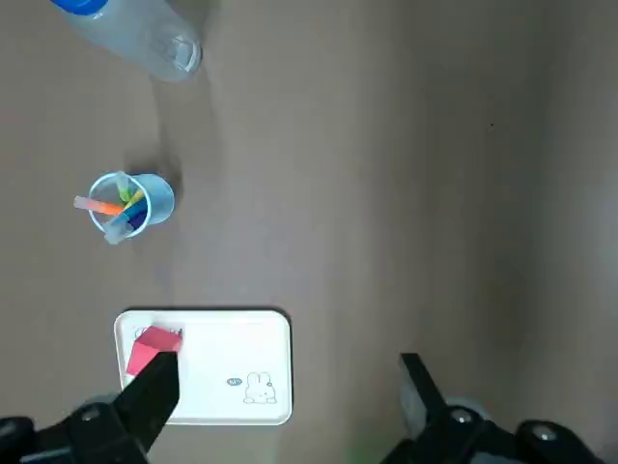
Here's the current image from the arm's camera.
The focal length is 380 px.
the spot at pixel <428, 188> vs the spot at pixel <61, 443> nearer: The spot at pixel <61, 443>.
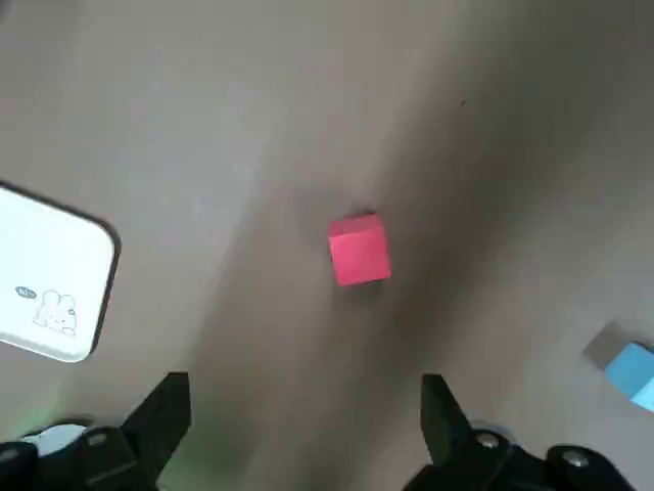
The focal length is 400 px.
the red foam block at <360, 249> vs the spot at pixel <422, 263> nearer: The red foam block at <360, 249>.
